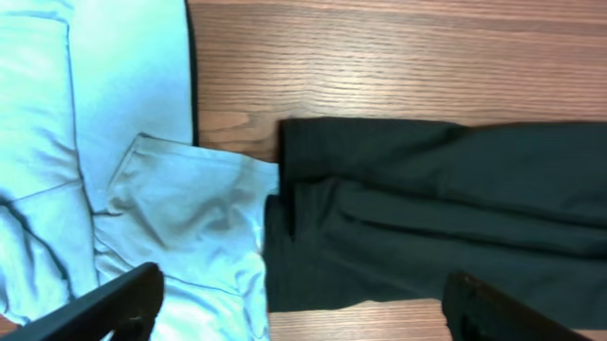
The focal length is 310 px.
The depth of the surface at (215, 313) is 29.1 cm.
The depth of the surface at (498, 134) is 29.9 cm.
The depth of the surface at (24, 309) is 24.8 cm.
The depth of the surface at (277, 22) is 25.8 cm.
The depth of the surface at (105, 287) is 7.4 cm.
The depth of the surface at (31, 58) is 21.6 cm.
